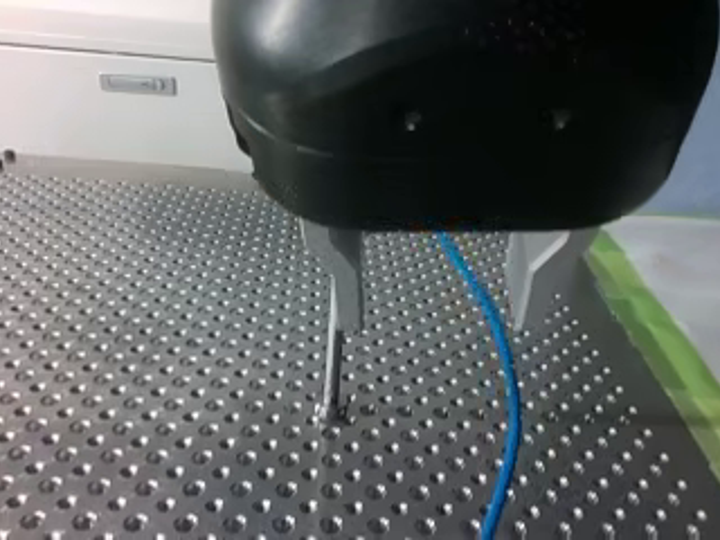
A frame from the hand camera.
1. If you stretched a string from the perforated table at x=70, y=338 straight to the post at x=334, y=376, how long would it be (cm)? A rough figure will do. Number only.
16
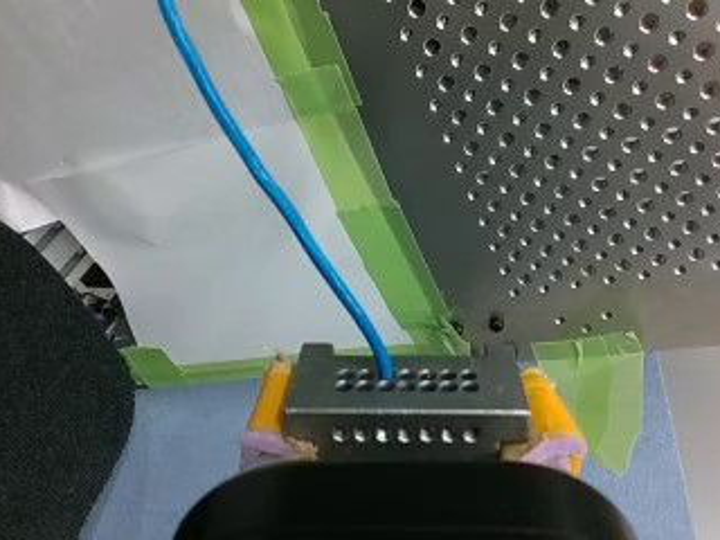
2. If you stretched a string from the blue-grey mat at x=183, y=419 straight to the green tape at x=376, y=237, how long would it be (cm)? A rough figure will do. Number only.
38
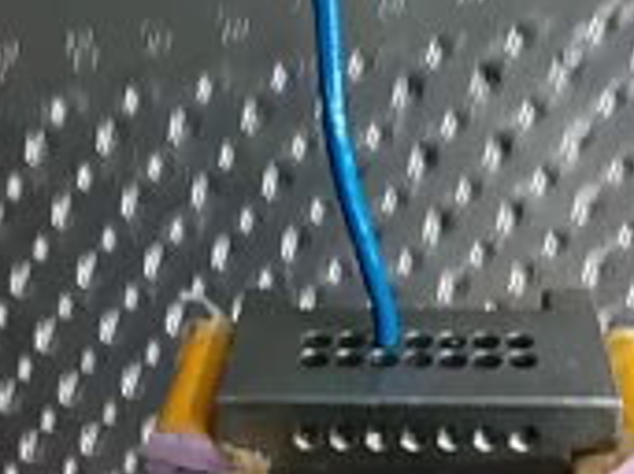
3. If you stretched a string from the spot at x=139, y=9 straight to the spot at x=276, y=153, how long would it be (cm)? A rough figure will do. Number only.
5
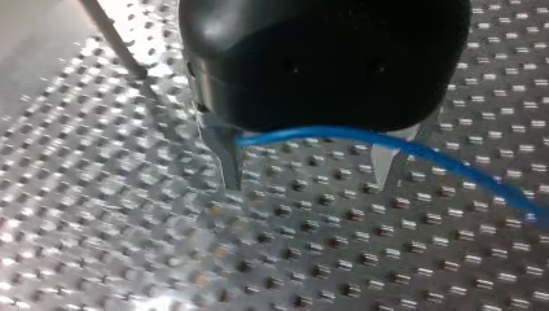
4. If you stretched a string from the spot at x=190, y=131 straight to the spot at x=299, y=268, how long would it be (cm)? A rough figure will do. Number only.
12
